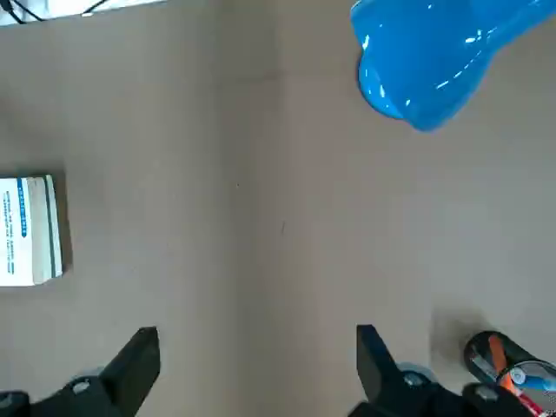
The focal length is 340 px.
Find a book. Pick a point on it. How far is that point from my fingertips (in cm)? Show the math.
Where the fingertips would meet: pixel (260, 327), depth: about 15.6 cm
Book: pixel (29, 239), depth: about 51.6 cm
Forward = object depth - fingertip depth = 51.6 - 15.6 = 36.0 cm
Right of the fingertips: about -37.7 cm
Down from the fingertips: about -0.9 cm
Straight-line distance = sqrt(forward^2 + right^2 + down^2) = sqrt(36.0^2 + (-37.7)^2 + (-0.9)^2) = 52.1 cm
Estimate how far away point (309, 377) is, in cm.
54.6
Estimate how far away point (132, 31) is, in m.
0.530
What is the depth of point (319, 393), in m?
0.547
